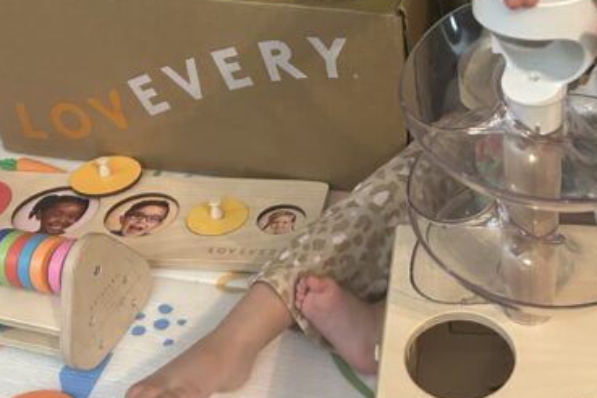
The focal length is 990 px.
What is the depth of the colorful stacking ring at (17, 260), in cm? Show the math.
Endpoints: (20, 231), (17, 288)
Physical size ≈ 5.0 cm
Size in the image = √((20 - 17)² + (288 - 231)²) = 57 px
Distance = focal length · physical size / size in the image = 990 · 5.0 / 57 = 86.8 cm
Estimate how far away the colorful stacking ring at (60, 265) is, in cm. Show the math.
Endpoints: (67, 237), (50, 294)
Physical size ≈ 5.1 cm
Size in the image = √((67 - 50)² + (294 - 237)²) = 59 px
Distance = focal length · physical size / size in the image = 990 · 5.1 / 59 = 85.6 cm
